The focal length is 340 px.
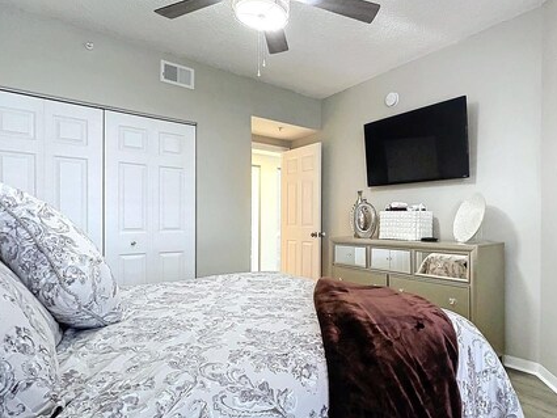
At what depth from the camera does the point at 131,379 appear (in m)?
0.84

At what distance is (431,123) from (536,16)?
3.44 feet

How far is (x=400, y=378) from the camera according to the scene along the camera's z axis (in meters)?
0.89

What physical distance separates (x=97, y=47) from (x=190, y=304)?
2647 mm

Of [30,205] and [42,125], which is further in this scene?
[42,125]

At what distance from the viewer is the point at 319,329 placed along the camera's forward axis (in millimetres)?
1109

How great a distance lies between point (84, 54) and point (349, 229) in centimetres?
295

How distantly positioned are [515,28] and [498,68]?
0.30m

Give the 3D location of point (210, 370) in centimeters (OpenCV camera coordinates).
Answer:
(-15, 39, 84)

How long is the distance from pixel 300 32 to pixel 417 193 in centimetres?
179

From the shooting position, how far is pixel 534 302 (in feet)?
7.21

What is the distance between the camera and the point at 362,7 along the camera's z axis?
1.81 m

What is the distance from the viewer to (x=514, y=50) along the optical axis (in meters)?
2.39

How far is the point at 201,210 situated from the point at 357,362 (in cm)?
292

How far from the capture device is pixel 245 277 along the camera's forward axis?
217cm

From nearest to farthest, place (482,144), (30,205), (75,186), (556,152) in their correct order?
(30,205), (556,152), (482,144), (75,186)

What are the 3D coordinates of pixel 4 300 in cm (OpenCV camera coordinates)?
(-58, 20, 85)

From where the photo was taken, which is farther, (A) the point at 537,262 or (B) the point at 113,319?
(A) the point at 537,262

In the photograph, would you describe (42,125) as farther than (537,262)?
Yes

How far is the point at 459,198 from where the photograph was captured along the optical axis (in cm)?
278

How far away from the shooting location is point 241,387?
0.79 meters

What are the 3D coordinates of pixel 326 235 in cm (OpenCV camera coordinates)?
(65, 34, 427)

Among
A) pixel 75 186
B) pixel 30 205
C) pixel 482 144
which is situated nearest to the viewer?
pixel 30 205
